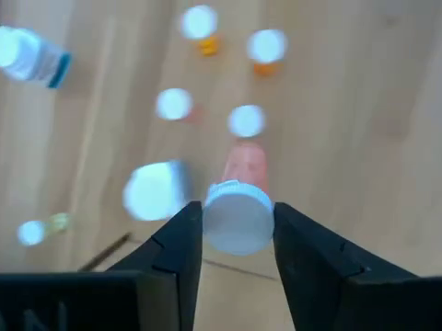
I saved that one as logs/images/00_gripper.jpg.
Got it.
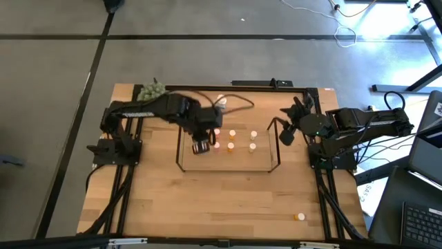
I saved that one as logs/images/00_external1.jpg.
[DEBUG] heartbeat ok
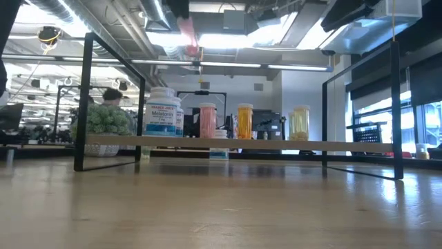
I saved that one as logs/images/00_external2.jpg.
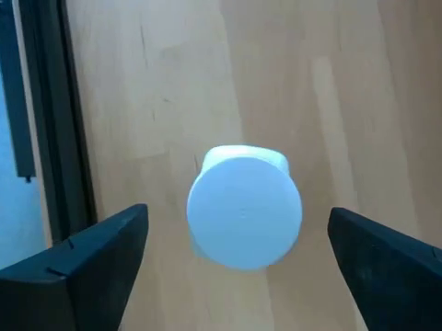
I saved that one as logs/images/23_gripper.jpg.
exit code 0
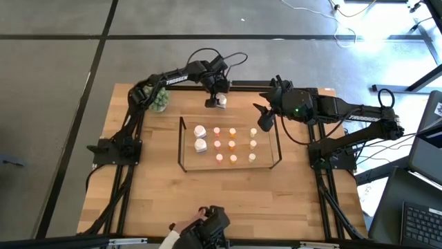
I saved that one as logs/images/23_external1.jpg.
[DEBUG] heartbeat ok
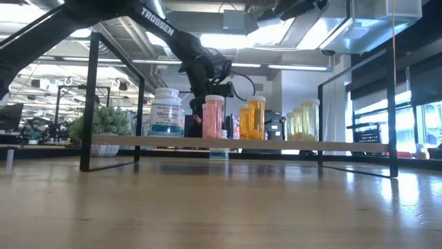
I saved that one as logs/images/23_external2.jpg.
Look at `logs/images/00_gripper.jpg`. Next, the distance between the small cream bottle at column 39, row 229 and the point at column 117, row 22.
10 in

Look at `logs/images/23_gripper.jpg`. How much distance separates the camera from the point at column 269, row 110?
7 in

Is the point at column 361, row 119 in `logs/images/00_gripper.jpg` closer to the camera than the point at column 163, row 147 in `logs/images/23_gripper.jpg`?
nope

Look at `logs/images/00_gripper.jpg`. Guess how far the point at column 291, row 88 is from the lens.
12 in

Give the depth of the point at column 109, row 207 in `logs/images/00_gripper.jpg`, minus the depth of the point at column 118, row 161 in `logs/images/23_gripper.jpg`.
7 in

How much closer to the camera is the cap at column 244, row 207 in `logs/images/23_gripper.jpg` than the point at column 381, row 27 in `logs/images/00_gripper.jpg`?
9 in

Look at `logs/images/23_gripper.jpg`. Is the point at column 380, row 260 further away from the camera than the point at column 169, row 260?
nope

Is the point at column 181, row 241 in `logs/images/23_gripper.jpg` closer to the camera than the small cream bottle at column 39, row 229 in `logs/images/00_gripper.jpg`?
yep

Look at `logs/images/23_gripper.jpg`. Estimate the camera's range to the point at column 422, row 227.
7 in

